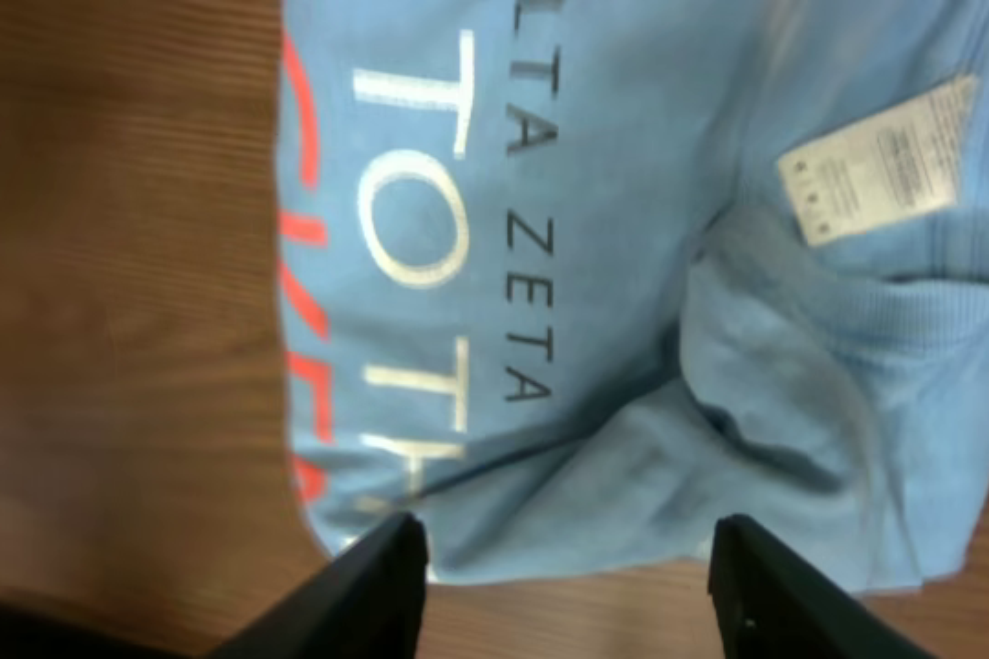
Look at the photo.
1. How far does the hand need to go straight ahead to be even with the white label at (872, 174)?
about 7.8 cm
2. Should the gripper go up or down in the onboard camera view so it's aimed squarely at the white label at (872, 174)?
up
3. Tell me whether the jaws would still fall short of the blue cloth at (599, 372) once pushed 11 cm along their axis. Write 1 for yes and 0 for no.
0
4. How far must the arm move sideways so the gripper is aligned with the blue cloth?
0.9 cm right
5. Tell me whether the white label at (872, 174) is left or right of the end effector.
right
